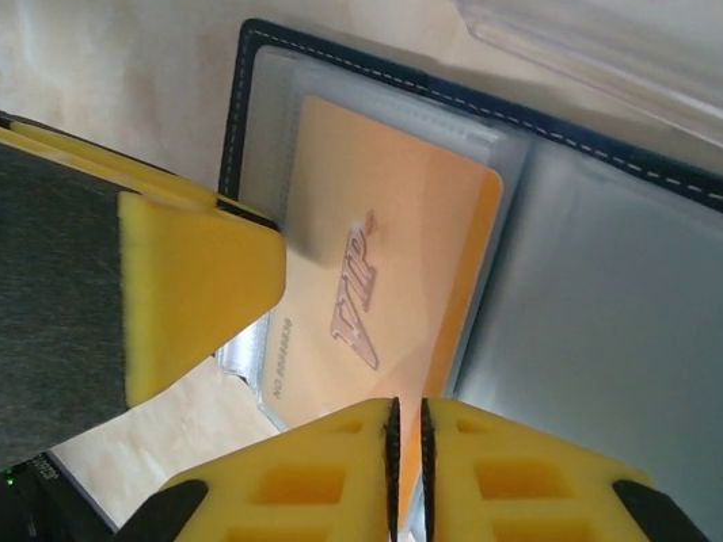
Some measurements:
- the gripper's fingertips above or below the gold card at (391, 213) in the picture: below
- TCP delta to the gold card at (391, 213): 0.4 cm left, then 2.7 cm up, then 2.9 cm forward
